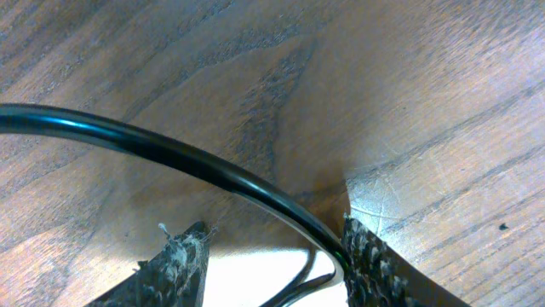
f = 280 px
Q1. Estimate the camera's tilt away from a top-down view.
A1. approximately 16 deg

